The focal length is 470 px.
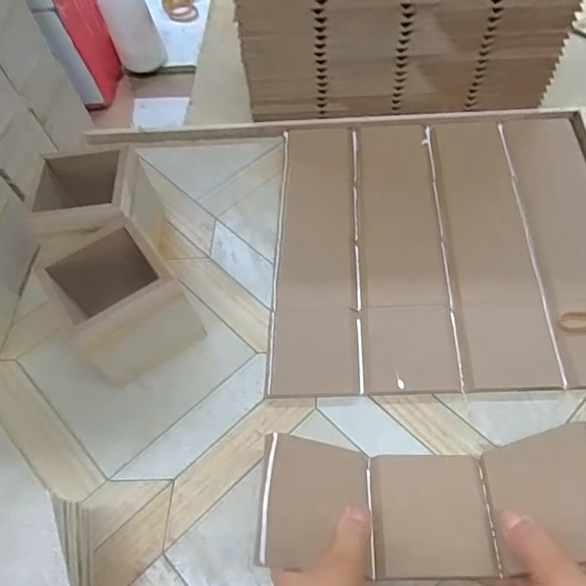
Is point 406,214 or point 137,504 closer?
point 137,504

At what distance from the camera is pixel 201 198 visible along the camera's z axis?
571 millimetres

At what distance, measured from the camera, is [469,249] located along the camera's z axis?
0.469m

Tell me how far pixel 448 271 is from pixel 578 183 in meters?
0.189

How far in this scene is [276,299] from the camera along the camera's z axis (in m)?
0.468

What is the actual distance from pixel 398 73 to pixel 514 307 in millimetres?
294

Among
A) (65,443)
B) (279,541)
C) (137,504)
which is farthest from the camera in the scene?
(65,443)

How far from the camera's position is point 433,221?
19.67 inches

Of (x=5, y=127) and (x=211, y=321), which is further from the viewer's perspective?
(x=5, y=127)

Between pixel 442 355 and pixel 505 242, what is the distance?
14.7 cm

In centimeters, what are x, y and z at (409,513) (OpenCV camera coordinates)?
(8.3, 15.7, 31.5)

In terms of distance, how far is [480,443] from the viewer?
1.182 feet

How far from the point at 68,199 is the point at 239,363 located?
24.6 centimetres

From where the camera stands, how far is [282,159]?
0.582 meters

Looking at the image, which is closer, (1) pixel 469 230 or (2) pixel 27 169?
(1) pixel 469 230

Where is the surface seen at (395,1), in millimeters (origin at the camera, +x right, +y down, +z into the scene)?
(103, -281, 488)

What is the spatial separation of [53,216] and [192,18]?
482 mm

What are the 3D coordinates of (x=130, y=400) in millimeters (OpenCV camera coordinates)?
(-143, 98, 436)

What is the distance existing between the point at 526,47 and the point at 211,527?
0.559m

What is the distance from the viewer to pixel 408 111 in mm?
585

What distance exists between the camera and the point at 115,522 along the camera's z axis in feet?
1.204

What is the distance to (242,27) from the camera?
52.6cm

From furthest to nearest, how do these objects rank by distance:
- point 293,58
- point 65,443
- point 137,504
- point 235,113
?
point 235,113 > point 293,58 > point 65,443 > point 137,504
